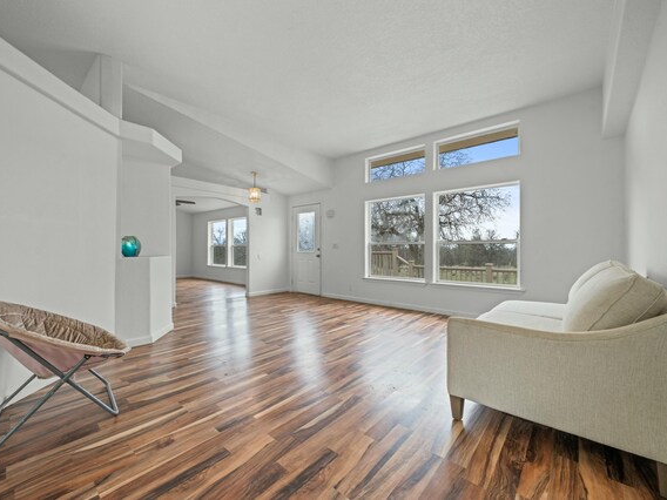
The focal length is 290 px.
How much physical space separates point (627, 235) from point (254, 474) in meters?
4.27

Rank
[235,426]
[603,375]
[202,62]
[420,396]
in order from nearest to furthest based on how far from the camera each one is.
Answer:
1. [603,375]
2. [235,426]
3. [420,396]
4. [202,62]

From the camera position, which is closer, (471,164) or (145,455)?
(145,455)

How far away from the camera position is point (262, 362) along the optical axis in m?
2.77

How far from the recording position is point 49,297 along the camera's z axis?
2.26m

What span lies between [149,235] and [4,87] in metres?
2.19

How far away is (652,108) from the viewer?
7.10 feet

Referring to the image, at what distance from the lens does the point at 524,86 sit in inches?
140

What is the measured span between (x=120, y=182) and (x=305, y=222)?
14.7 ft

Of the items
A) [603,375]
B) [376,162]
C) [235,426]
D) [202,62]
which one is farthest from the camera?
[376,162]

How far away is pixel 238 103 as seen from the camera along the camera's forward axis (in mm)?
4034

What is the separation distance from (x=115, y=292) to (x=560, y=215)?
543cm

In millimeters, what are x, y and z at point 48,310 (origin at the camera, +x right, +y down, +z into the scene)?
(-2250, 476, 2255)

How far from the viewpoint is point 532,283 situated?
408 cm

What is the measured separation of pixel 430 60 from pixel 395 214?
287 centimetres

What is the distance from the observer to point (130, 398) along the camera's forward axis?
6.80 feet

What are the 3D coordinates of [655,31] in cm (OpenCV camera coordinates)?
(210, -143, 195)

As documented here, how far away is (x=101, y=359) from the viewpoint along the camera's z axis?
1710mm

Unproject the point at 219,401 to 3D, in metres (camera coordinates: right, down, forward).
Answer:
(-0.81, 1.07, 2.04)

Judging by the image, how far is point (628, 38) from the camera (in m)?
2.09

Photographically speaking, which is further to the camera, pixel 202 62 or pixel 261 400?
pixel 202 62

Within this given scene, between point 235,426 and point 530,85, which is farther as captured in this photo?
point 530,85

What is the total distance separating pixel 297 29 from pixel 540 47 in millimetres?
2336
